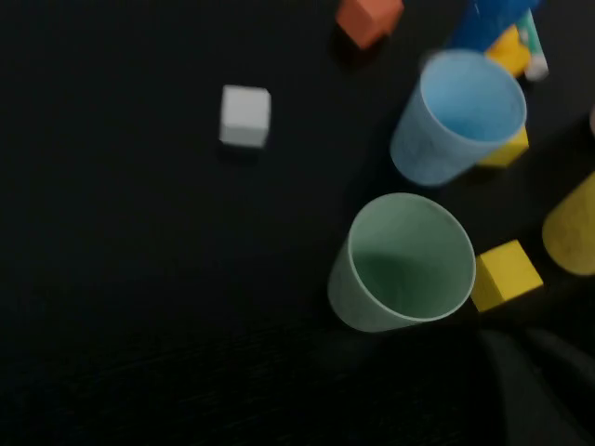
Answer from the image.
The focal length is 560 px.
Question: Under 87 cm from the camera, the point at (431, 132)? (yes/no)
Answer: yes

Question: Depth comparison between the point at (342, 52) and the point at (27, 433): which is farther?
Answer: the point at (342, 52)

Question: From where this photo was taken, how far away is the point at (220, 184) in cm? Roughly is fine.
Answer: 42 cm

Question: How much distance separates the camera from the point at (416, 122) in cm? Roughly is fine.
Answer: 40 cm

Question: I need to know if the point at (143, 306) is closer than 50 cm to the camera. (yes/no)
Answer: yes

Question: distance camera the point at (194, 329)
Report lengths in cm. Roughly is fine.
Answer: 37 cm

